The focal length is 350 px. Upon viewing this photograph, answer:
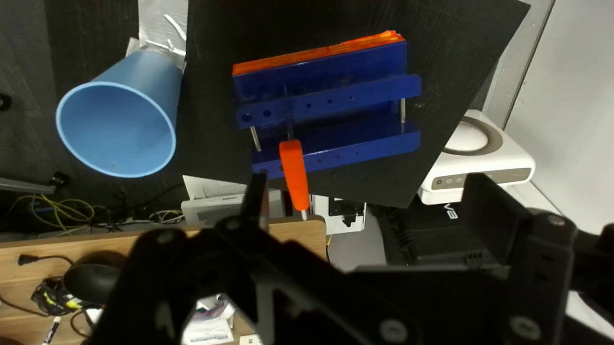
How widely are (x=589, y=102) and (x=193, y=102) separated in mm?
1326

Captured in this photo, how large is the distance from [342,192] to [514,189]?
1.212 meters

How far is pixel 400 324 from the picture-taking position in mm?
67

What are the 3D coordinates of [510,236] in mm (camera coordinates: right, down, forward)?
(73, 23, 126)

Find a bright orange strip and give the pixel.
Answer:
(321,52)

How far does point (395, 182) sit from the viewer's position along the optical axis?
1.699ft

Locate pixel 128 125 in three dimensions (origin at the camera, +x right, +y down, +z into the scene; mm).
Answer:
(-179, -48, 351)

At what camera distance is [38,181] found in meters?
1.621

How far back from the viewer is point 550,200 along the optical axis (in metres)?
1.353

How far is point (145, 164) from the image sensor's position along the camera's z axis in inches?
12.78

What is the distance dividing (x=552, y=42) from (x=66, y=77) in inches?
61.03

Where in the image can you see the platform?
(336,102)

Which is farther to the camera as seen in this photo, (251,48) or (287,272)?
(251,48)

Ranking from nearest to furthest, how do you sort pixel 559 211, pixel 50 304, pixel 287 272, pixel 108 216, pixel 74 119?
pixel 287 272
pixel 74 119
pixel 50 304
pixel 559 211
pixel 108 216

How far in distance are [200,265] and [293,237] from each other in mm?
835

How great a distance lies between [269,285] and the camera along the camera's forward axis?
0.094 metres

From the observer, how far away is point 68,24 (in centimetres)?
34.7

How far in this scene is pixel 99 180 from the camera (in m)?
1.651
